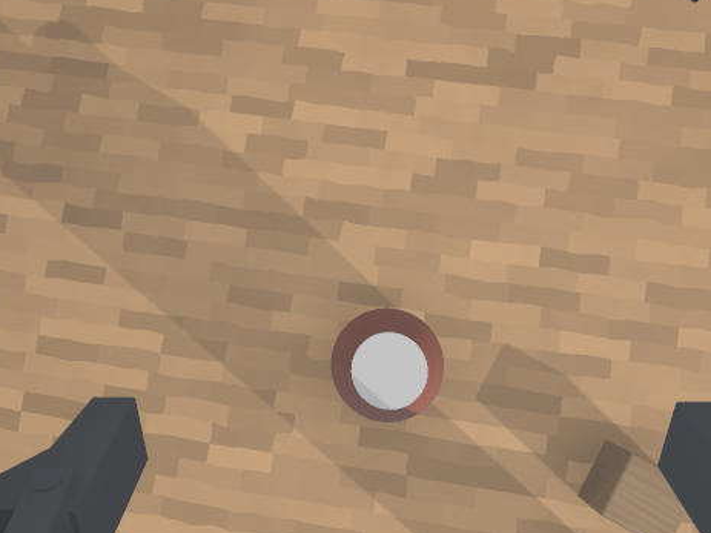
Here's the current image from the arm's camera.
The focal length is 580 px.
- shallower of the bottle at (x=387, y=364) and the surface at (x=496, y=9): the bottle at (x=387, y=364)
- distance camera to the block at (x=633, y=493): 29.5 centimetres
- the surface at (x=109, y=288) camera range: 34.8 centimetres
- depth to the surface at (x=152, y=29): 36.4 centimetres
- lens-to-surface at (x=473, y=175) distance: 34.9 centimetres
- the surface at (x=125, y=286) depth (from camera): 34.8 centimetres
